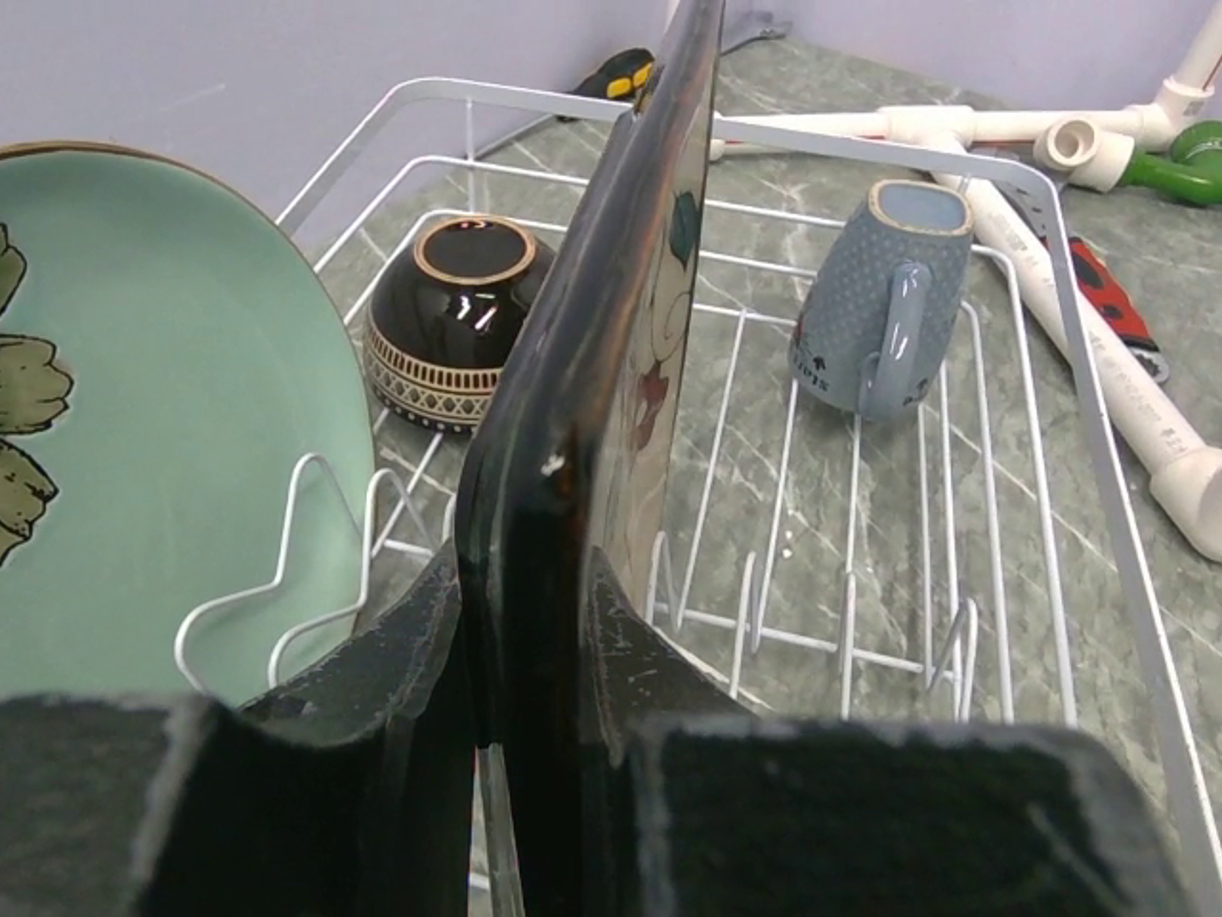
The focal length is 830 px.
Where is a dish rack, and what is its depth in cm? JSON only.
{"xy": [953, 667], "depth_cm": 32.4}
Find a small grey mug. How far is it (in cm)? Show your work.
Pixel: (875, 325)
Opposite edges: (844, 408), (930, 183)
Apparent size = √((930 - 844)² + (408 - 183)²) = 241 px
Actual size ≈ 10.1 cm
Depth = focal length × actual size / apparent size = 830 × 10.1 / 241 = 34.8 cm
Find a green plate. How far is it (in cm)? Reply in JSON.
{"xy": [60, 373], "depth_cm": 22.3}
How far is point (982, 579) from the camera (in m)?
0.355
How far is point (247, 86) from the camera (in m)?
0.434
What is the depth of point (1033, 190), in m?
0.362
